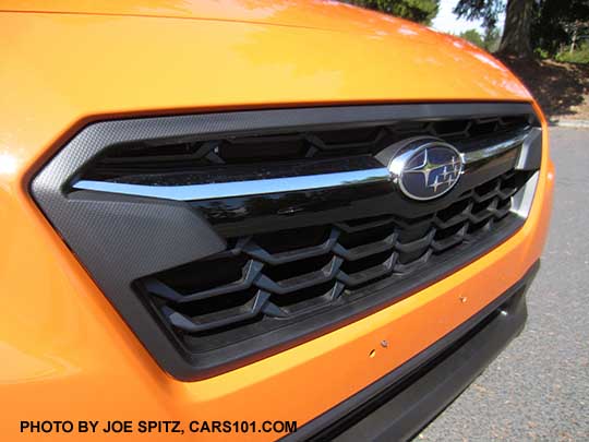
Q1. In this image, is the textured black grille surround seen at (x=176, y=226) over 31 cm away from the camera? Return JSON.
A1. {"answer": true}

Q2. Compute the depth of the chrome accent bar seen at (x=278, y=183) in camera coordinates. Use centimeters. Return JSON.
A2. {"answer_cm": 79.8}

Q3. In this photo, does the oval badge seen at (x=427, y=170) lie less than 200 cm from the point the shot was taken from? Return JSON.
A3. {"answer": true}

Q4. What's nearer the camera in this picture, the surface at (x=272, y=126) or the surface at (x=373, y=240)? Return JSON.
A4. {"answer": "surface at (x=272, y=126)"}

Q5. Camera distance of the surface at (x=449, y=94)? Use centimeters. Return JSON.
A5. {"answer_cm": 97.0}

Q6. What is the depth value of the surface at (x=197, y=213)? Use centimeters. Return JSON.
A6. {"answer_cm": 74.4}

